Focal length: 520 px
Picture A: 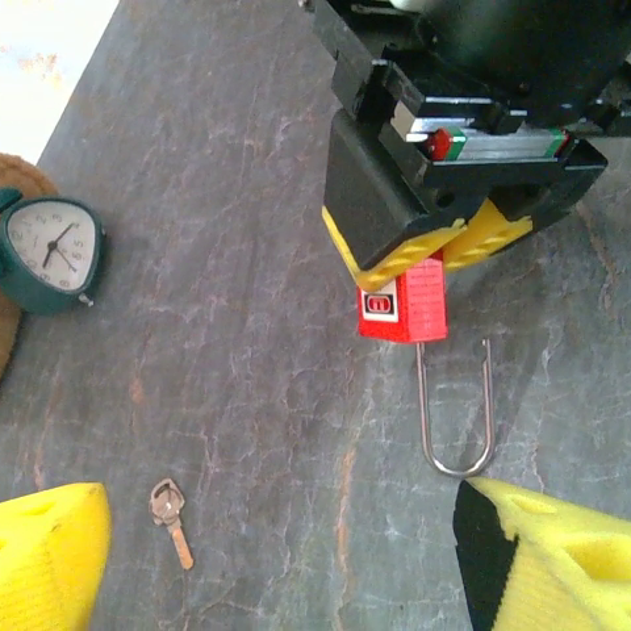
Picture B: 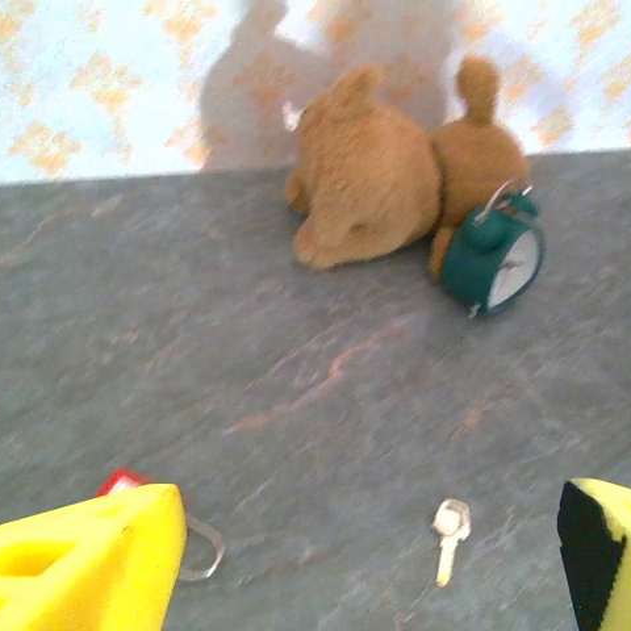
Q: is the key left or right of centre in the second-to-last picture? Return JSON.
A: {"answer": "left"}
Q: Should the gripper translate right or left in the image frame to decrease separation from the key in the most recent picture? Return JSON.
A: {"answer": "right"}
